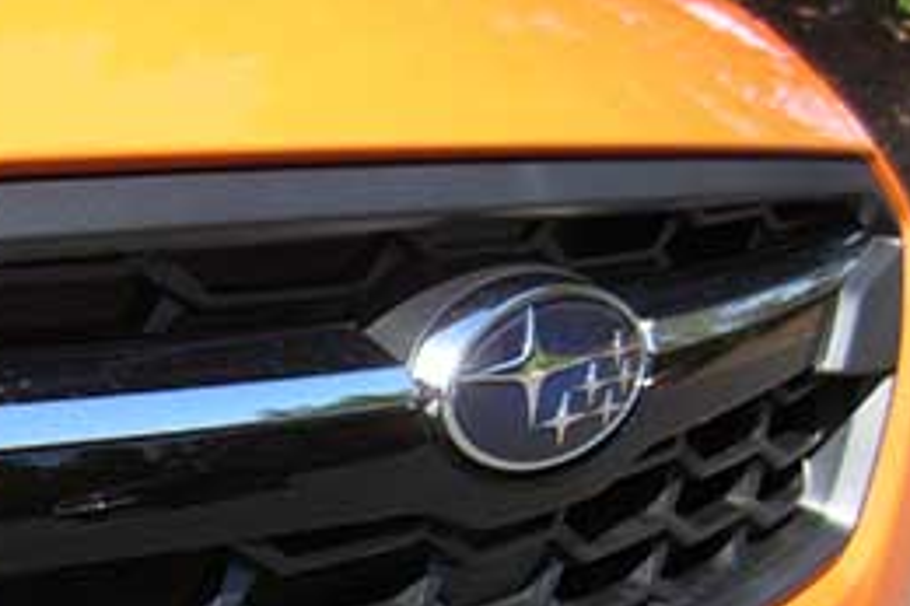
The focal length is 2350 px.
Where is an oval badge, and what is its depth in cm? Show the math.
Position in the image: (533, 376)
Edge pixels: (425, 401), (649, 348)
Apparent span = √((649 - 425)² + (401 - 348)²) = 230 px
True span ≈ 8.9 cm
Distance from the camera = focal length · true span / apparent span = 2350 · 8.9 / 230 = 90.9 cm
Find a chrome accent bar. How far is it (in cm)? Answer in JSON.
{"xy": [57, 418], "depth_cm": 79.8}
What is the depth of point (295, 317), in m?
0.88
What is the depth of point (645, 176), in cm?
98.6
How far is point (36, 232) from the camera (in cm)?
78.5
